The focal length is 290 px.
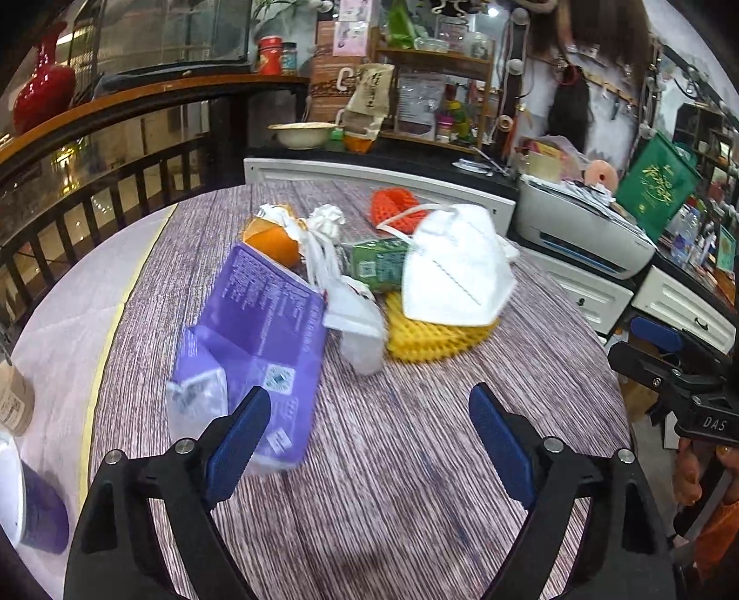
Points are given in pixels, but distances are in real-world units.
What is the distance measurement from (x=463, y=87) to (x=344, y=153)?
1.590 feet

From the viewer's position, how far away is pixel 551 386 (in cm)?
20.2

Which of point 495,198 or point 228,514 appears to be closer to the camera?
point 228,514

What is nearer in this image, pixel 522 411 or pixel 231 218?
pixel 522 411

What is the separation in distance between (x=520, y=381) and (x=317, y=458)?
169 millimetres

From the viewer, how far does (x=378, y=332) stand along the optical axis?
0.164m

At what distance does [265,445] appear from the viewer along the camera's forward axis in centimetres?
14.0

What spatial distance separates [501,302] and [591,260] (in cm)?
59.1

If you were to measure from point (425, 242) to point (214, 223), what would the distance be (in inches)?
13.13

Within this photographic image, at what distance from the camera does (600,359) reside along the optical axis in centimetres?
22.8

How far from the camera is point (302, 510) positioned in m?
0.124

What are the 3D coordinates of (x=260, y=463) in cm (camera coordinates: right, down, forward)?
(-6.6, 9.7, 14.3)

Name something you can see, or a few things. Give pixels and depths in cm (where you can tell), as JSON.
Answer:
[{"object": "orange foam net", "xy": [393, 205]}, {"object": "green carton", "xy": [379, 263], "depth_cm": 24.2}, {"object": "round table", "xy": [393, 463], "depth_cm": 15.2}, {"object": "purple package", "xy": [267, 324], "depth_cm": 20.7}, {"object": "paper cup", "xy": [13, 401]}, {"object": "white face mask", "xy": [453, 268], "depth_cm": 22.7}]

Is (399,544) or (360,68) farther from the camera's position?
(360,68)

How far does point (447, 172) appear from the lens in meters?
0.620

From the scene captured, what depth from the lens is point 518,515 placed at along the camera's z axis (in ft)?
0.398

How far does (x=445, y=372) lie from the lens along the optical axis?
21.1 cm

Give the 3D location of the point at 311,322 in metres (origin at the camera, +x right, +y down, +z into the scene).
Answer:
(-0.046, 0.018, 0.226)
